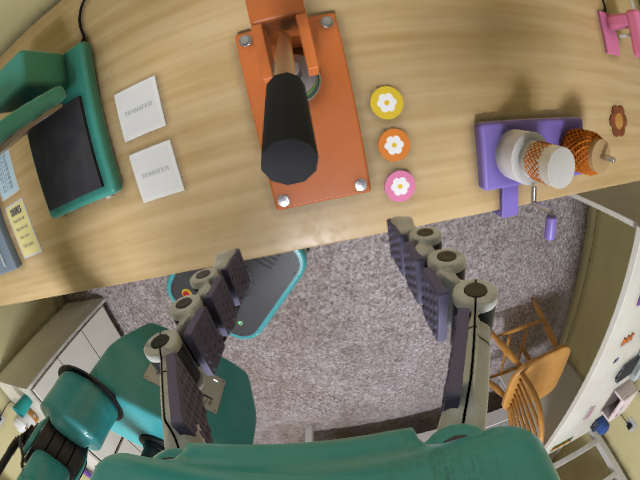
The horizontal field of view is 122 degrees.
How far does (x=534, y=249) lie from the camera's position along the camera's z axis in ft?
4.564

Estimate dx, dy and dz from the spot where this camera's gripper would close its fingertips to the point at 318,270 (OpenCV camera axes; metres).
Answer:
(-0.005, 0.132, 1.265)

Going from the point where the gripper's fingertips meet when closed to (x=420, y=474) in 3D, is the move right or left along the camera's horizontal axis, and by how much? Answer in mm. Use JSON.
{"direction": "right", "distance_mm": 16}

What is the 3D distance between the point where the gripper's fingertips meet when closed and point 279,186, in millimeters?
346

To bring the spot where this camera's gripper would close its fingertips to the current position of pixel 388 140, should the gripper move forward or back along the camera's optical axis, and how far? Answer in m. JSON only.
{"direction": "forward", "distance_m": 0.306}

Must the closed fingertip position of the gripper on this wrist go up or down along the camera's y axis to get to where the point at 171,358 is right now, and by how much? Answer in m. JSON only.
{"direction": "down", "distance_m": 0.027}

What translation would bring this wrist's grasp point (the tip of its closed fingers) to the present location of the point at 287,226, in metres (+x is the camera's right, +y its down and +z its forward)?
(-0.054, -0.035, 0.370)

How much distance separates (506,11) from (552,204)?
4.362ft

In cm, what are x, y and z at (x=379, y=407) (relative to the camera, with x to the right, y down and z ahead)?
(41.5, 116.9, 185.1)

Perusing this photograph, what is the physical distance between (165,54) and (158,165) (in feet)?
0.647

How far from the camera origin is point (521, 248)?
138.7 cm

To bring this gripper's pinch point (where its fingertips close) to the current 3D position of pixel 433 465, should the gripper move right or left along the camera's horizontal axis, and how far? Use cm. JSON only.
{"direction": "right", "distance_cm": 1.8}

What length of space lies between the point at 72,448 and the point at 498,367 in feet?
7.549

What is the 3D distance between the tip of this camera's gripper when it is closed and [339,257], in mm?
1245

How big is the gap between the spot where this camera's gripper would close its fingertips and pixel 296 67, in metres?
0.245

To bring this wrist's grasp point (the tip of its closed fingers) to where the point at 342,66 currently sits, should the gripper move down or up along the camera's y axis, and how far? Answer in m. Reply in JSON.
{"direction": "up", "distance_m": 0.274}

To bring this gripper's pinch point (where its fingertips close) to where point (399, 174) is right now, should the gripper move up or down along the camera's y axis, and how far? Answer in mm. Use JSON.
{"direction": "up", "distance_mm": 120}

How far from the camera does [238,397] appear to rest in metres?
0.630

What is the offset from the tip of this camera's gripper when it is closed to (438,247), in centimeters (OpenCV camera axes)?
(5.4, -0.9, -2.5)

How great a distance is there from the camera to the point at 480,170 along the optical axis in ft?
1.521
